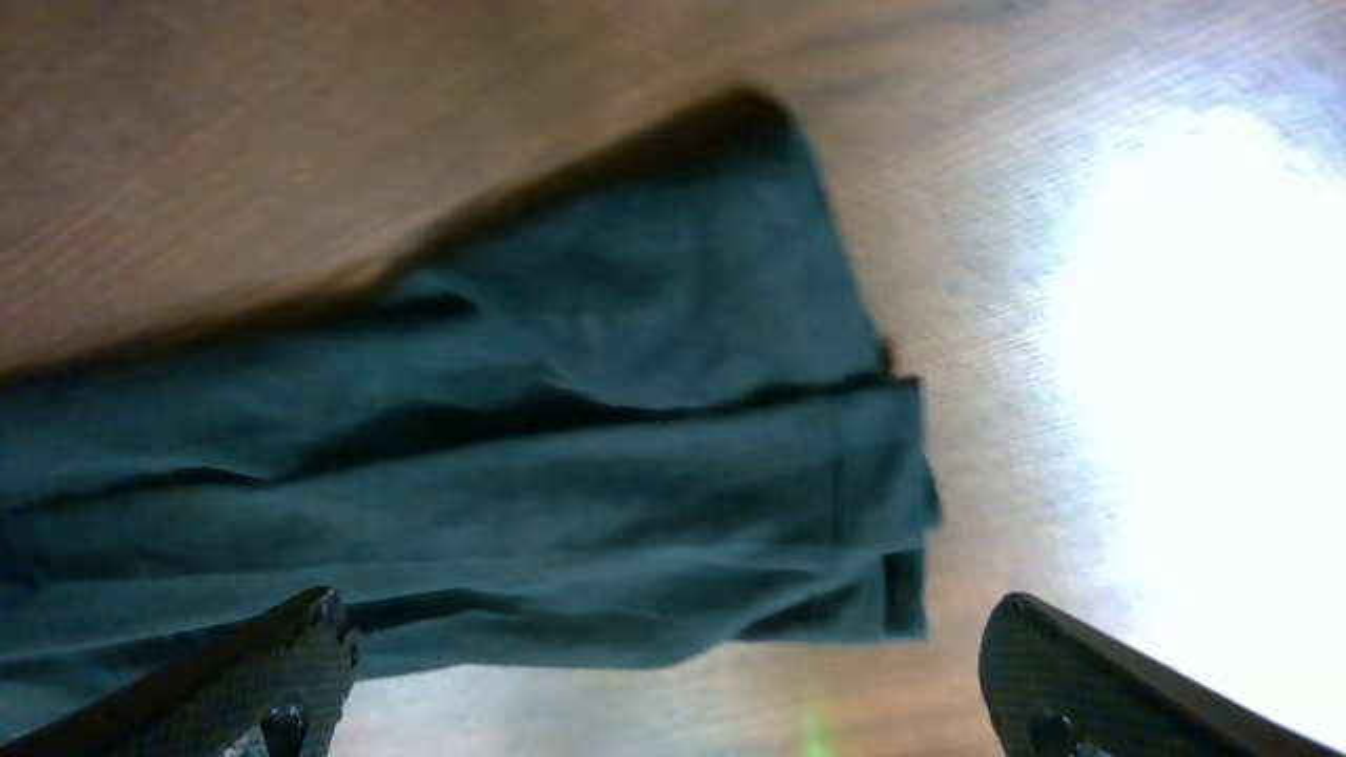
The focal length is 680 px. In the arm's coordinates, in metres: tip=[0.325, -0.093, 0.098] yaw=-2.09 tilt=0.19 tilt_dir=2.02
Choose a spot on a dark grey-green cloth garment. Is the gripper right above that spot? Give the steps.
Dark grey-green cloth garment: at (581, 455)
Where the gripper would land: (709, 305)
Gap right in the picture ≈ -0.038 m
Gap up in the picture ≈ -0.053 m
Picture right, in the arm's axes = (cos(yaw), sin(yaw)) = (cos(-2.09), sin(-2.09)) = (-0.496, -0.868)
Picture up, in the arm's axes = (-sin(yaw), cos(yaw)) = (0.868, -0.496)
Move = gap right × picture right + gap up × picture up = -0.038 × (-0.496, -0.868) + (-0.053) × (0.868, -0.496) = (-0.027, 0.059) m
Goal = tip + move = (0.325, -0.093) + (-0.027, 0.059) = (0.298, -0.034) m
Distance to move = √((-0.027)² + 0.059²) = 0.065 m
Lined up (within 0.02 m)? 0.065 ≥ 0.02, so no
